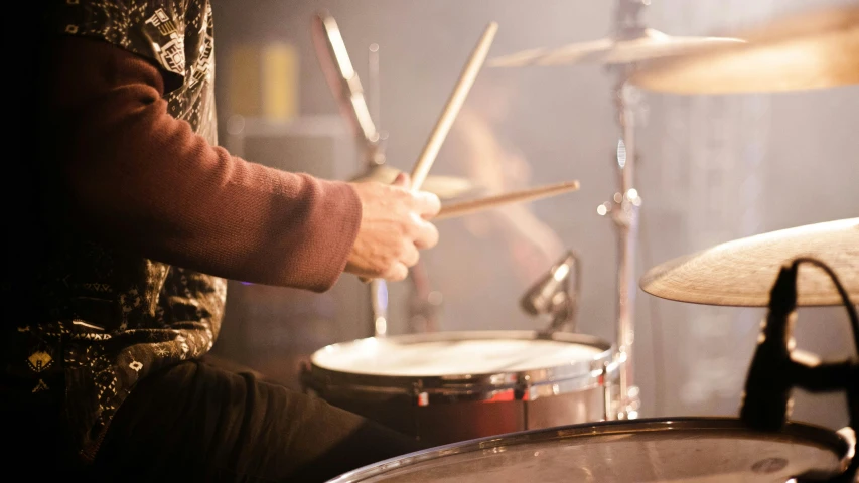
How long is the chrome drum hoop @ (474,381) in actual size? A rough figure will do. Write numbers in words.
Answer:
thirty-seven centimetres
Report the longest visible dimension of the snare drum @ (470,382). A rough figure will do. Write numbers in words.
Answer:
thirty-seven centimetres
Report the depth value at the rust colored sweater sleeve. A rough figure will do. Write numbers in words.
Answer:
one hundred eight centimetres
